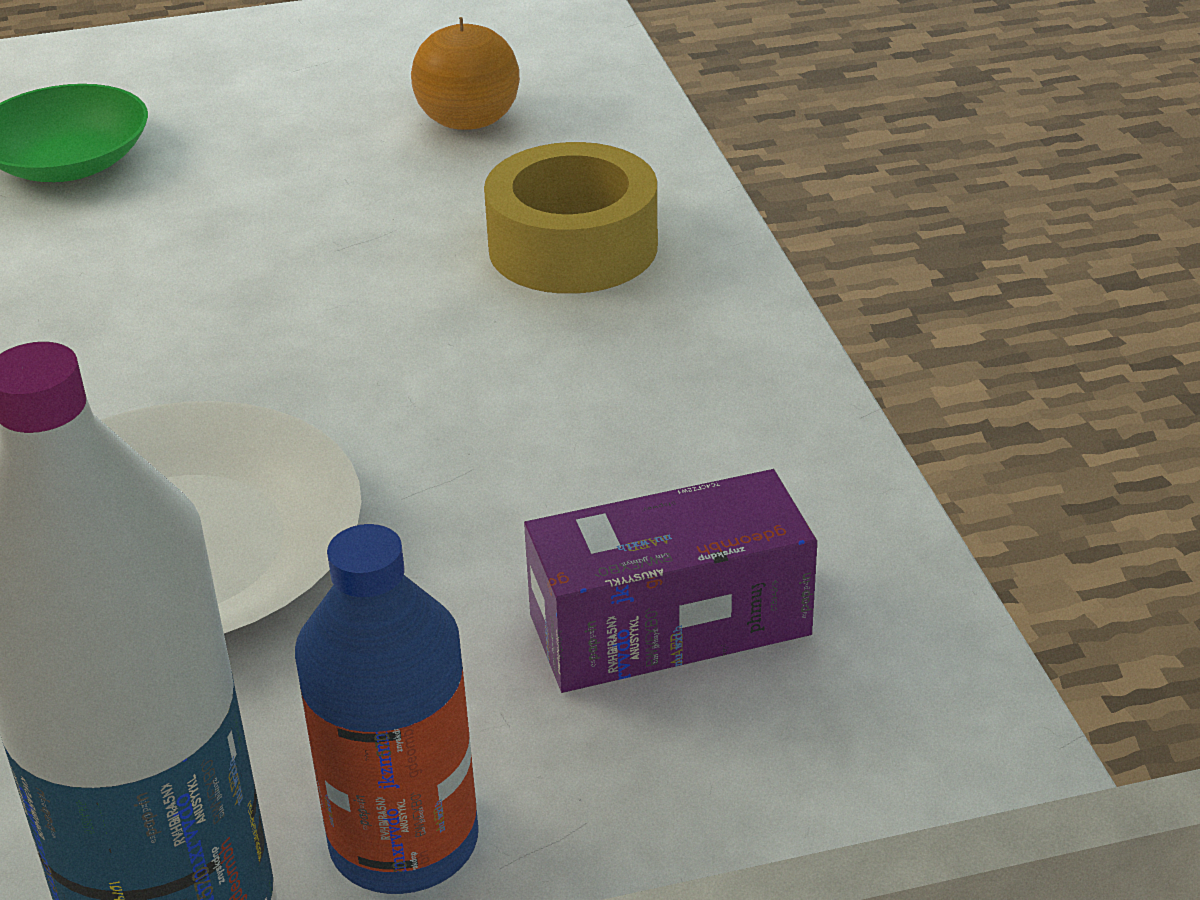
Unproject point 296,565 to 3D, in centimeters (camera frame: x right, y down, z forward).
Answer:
(-16.0, 6.1, 100.2)

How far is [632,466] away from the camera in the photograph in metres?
1.079

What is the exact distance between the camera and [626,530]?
93.5cm

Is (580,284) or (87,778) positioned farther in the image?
(580,284)

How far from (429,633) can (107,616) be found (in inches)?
6.56

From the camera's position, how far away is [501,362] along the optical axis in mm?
1163

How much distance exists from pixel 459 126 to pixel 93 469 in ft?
2.549

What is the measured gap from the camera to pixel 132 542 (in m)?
0.649

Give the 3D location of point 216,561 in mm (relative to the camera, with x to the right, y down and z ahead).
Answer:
(-205, 60, 1017)

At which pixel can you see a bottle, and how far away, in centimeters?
(387, 720), 77.6 centimeters

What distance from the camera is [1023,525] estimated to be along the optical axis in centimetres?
236.2

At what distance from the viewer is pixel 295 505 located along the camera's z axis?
3.435ft

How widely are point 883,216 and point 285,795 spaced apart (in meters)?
2.206

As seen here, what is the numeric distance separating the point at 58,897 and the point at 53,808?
6.4 cm

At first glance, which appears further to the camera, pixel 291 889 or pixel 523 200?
pixel 523 200

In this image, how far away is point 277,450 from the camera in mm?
1076

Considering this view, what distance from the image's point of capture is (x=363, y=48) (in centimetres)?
150.8
